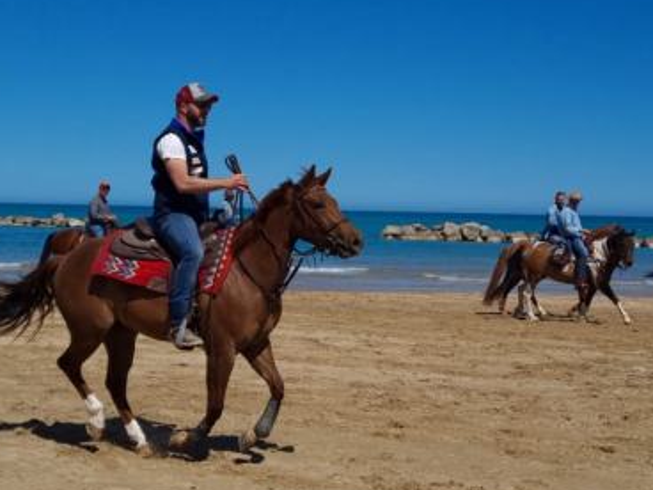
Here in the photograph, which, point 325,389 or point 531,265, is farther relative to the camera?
point 531,265

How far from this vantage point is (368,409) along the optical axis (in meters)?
9.19

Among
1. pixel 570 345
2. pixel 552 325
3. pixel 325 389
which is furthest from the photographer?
pixel 552 325

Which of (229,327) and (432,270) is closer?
(229,327)

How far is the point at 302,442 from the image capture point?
7675 mm

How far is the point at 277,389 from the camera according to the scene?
7023 millimetres

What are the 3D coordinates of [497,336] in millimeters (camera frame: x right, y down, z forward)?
(2982, 1592, 15798)

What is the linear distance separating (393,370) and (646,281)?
991 inches

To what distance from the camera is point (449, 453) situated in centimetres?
746

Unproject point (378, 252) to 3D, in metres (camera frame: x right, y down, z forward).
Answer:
(3.06, 0.48, 52.89)

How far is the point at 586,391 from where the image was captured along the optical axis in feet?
34.1

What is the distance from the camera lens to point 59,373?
10.7 meters

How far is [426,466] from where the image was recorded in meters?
7.03

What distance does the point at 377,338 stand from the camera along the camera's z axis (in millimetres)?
15062

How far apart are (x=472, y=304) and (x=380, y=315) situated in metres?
4.58

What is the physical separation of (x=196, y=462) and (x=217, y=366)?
0.76m

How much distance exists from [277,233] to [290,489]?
6.30 feet

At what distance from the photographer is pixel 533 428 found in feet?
27.7

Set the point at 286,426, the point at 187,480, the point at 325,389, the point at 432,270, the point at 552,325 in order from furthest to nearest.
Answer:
the point at 432,270 → the point at 552,325 → the point at 325,389 → the point at 286,426 → the point at 187,480

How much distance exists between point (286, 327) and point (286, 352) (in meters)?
3.07

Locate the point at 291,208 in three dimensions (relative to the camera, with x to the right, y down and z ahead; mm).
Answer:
(-259, -275, 7032)

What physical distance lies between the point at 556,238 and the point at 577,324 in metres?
1.93

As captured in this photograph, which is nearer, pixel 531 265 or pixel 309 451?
pixel 309 451
